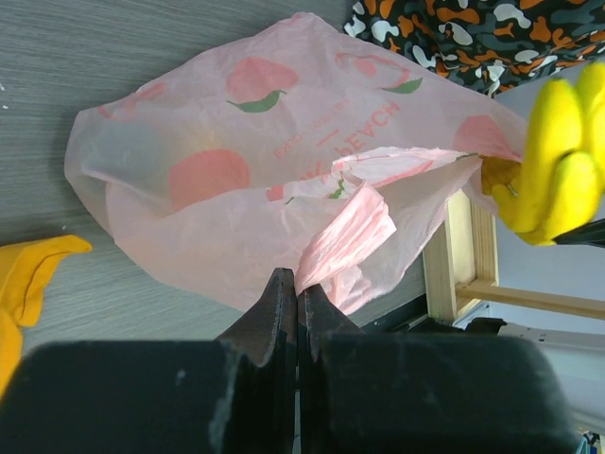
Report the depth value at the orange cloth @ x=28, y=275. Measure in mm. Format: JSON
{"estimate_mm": 286}
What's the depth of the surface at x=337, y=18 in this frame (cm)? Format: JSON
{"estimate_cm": 54.1}
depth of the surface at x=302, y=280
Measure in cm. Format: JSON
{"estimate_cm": 12.2}
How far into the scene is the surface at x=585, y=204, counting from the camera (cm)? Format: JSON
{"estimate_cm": 27.4}
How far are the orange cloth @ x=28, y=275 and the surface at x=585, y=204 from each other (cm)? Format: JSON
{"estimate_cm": 42.9}
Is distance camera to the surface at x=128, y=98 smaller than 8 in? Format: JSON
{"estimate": false}
